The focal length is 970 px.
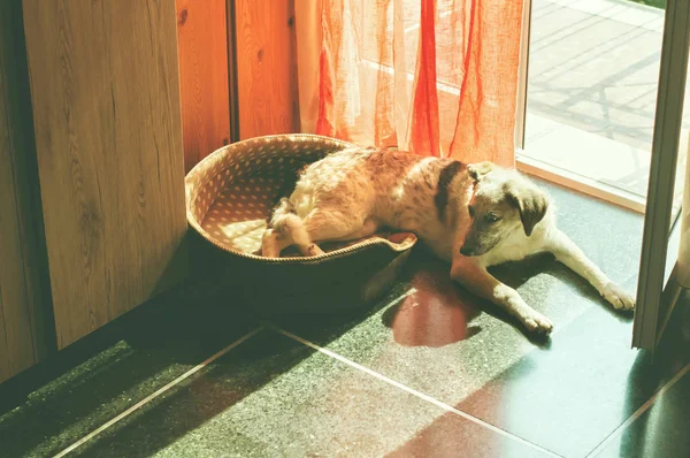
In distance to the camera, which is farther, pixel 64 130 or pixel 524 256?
pixel 524 256

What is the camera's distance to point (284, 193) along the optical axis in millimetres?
3730

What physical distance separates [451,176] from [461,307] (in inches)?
19.9

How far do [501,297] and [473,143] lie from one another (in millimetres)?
744

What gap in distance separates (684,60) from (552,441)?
1.07m

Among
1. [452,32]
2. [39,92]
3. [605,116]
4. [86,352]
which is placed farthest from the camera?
[605,116]

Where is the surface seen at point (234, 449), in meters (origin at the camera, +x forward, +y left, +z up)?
(2.62, 0.30, -0.59)

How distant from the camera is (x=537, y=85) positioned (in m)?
4.42

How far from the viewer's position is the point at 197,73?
11.7ft

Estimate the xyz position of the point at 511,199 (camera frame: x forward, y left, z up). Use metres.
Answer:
(3.20, -0.55, 0.10)

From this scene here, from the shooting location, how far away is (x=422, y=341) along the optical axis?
10.1 ft

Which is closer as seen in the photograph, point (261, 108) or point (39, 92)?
point (39, 92)

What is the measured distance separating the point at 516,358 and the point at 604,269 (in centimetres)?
65

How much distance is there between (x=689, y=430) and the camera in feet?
8.75

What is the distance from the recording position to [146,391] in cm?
284

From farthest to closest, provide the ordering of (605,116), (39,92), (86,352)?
(605,116), (86,352), (39,92)

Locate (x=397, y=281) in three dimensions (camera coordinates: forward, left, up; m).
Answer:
(3.40, -0.18, -0.18)

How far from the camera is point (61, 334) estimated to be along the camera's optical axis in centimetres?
278

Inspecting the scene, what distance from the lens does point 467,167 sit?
11.4 ft

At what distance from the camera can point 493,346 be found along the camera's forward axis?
305cm

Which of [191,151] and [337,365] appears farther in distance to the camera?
[191,151]

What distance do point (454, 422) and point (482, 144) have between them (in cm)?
131

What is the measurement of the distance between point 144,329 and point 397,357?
2.68 feet
